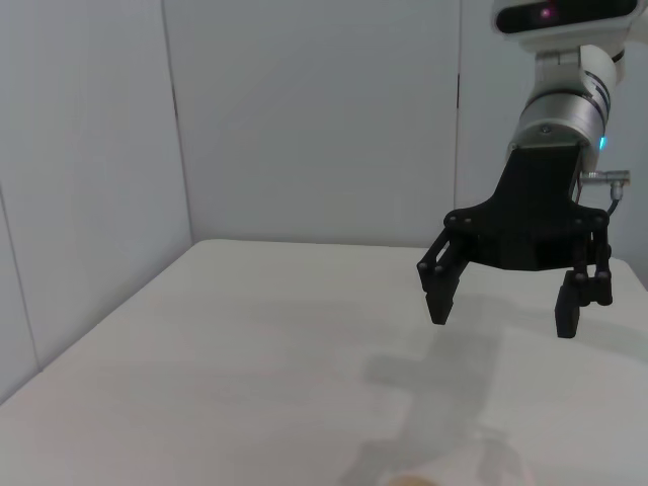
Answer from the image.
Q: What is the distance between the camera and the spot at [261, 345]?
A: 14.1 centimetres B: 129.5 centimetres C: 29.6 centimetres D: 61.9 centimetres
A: D: 61.9 centimetres
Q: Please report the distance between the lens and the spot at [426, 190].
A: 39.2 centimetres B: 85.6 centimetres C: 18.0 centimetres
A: B: 85.6 centimetres
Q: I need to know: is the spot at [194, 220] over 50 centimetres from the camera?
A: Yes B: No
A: A: Yes
